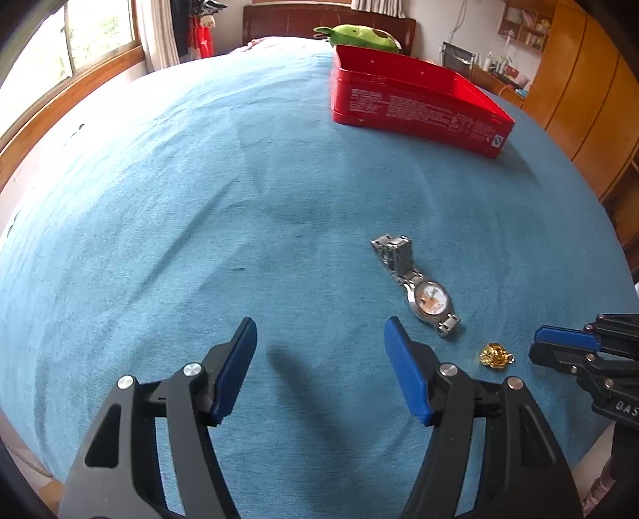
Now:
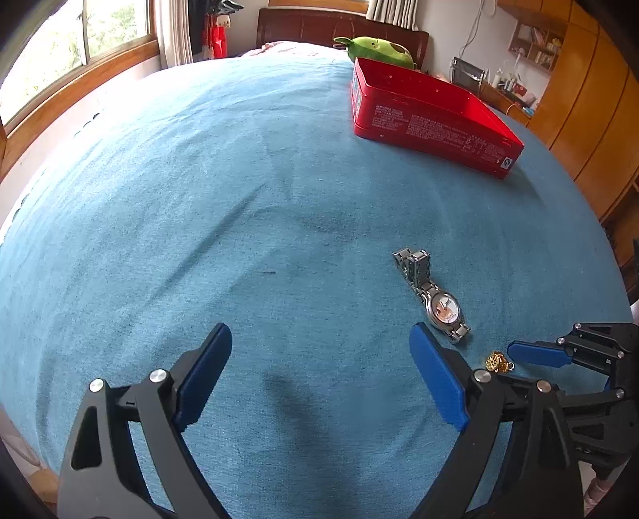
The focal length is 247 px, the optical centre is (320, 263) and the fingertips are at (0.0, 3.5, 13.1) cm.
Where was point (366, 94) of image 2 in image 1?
[341, 78]
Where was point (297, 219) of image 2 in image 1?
[269, 211]
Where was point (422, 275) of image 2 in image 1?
[403, 263]
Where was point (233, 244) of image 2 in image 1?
[204, 242]
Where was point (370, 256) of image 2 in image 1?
[346, 245]
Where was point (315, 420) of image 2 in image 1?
[289, 423]
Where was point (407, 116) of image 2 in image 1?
[387, 98]
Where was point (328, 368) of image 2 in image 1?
[300, 368]
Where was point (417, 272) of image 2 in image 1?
[397, 260]
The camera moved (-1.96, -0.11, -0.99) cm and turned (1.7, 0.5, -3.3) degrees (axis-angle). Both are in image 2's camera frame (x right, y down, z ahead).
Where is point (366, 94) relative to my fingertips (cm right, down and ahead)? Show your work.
Match in image 1: (341, 78)
Lens distortion: too large to triangulate
Depth by eye ≈ 22.4 cm
Right of the camera ≈ 5.0 cm
Down from the camera ≈ -18.9 cm
From the fingertips = (right, down, depth) − fingertips = (5.0, -18.9, 22.4) − (0.0, 3.5, 13.1) = (5.0, -22.4, 9.3) cm
Would the fingertips close on that exact spot? no
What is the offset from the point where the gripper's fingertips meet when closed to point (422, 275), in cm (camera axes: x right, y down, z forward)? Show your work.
Match in image 1: (403, 263)
Lens distortion: too large to triangulate
Depth by eye ≈ 16.4 cm
Right of the camera ≈ 7.2 cm
Down from the camera ≈ 0.9 cm
From the fingertips = (right, down, depth) − fingertips = (7.2, 0.9, 16.4) − (0.0, 3.5, 13.1) = (7.2, -2.6, 3.3) cm
Would the fingertips close on that exact spot? no
